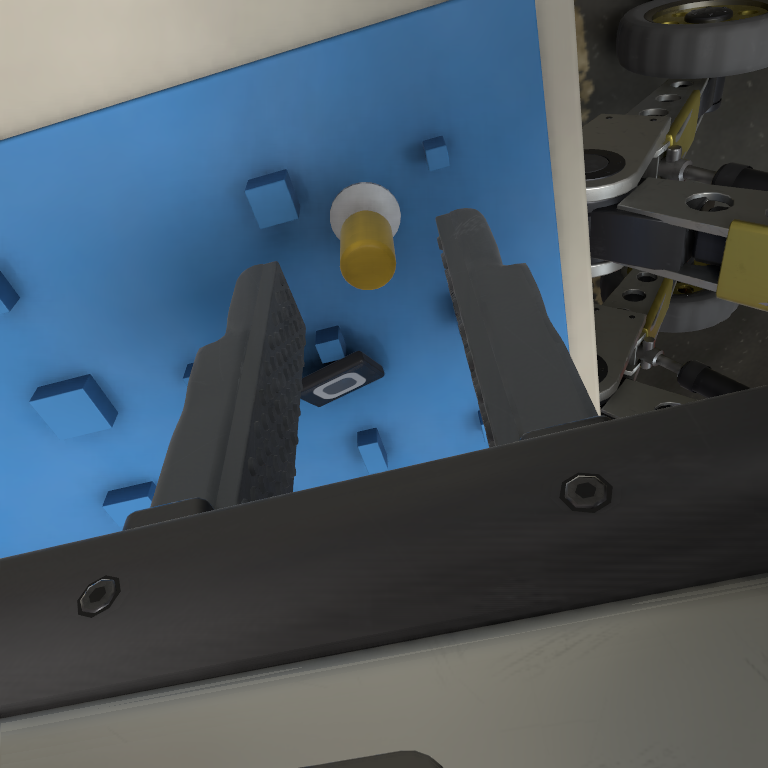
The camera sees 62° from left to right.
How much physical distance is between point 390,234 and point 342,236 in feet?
0.04

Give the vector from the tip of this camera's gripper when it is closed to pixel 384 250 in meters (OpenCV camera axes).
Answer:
(0.004, -0.006, 0.003)

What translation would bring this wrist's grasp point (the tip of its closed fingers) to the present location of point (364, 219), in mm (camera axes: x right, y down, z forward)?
(-1, -16, 11)

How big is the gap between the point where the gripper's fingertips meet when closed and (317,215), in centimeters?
3.8

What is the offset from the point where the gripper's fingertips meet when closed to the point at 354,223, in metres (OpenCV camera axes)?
(-0.003, -0.015, 0.011)

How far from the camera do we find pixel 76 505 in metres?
0.25

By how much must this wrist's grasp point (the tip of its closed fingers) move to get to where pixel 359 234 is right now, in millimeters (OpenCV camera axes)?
(-2, -11, 5)

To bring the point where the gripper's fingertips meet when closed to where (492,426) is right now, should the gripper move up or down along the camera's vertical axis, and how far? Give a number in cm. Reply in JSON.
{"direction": "down", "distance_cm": 3.2}

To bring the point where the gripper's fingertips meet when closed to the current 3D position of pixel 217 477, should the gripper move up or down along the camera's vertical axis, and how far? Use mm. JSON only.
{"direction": "down", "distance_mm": 40}

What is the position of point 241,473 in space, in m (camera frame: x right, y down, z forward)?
(-0.021, 0.013, 0.095)

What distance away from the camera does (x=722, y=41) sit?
70.4cm

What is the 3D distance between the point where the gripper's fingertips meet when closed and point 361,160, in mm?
39

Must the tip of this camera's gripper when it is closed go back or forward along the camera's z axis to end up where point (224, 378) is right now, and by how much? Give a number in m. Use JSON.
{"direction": "back", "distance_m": 0.037}

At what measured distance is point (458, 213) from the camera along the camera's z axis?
13.8cm

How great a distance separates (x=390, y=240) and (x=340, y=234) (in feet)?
0.05

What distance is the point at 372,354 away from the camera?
8.27 inches

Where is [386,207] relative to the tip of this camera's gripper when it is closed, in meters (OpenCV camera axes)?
(0.005, -0.023, 0.024)

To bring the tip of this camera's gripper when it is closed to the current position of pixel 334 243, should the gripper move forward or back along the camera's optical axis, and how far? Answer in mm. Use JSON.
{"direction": "forward", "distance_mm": 34}

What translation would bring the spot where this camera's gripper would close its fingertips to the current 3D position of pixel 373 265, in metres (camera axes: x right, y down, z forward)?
(0.001, -0.003, 0.005)

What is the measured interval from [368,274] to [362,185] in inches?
1.21
